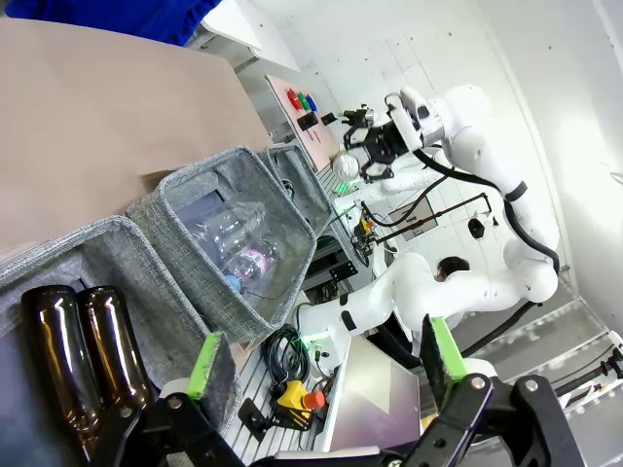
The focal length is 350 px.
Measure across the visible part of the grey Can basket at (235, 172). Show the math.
Physical size ~ 22.5 cm
Edges: (181, 169), (287, 315)
Apparent size = sqrt((287 - 181)**2 + (315 - 169)**2) = 180 px
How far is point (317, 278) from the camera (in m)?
2.288
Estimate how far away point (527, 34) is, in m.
2.383
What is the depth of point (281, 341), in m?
0.851
